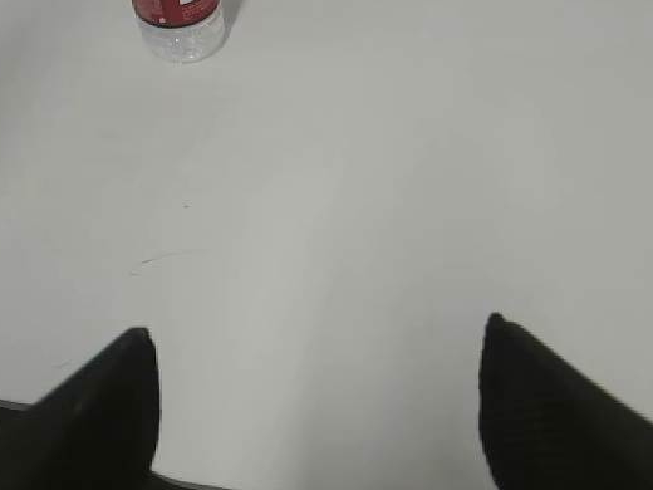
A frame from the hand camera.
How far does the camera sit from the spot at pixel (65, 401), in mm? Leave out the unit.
90
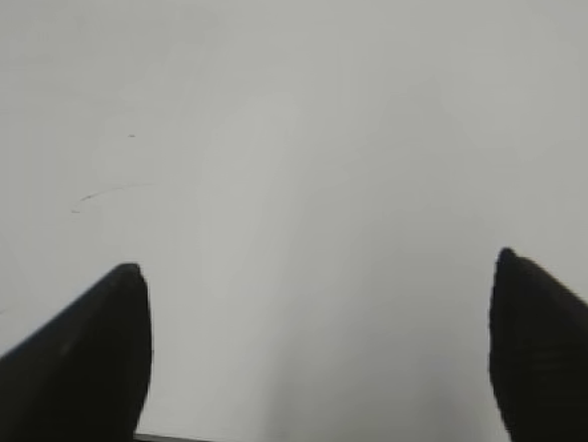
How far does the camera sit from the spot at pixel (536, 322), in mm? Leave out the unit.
99
